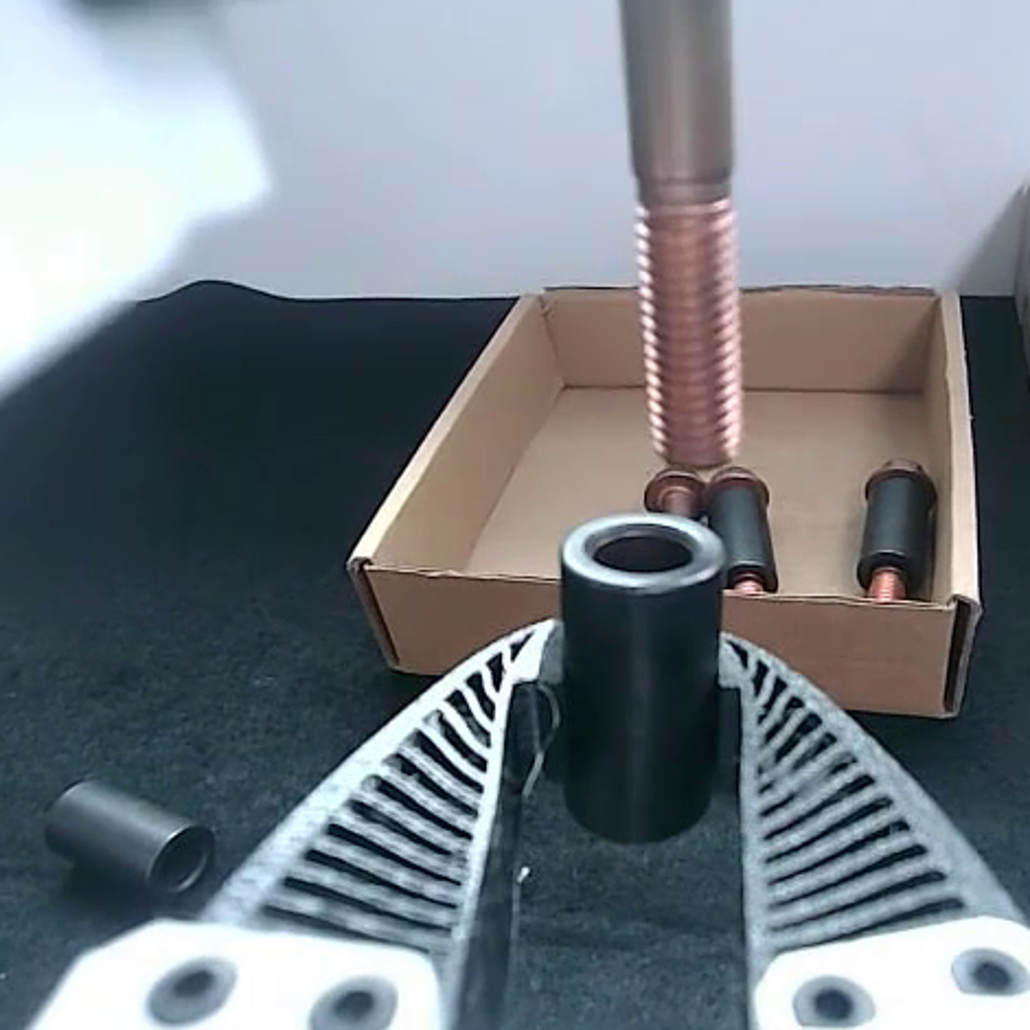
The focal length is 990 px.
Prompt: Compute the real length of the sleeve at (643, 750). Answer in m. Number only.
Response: 0.04

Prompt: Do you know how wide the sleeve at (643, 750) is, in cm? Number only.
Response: 2

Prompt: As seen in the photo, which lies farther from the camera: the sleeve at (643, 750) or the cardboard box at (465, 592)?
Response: cardboard box

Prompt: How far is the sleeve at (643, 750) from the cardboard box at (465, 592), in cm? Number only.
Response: 13

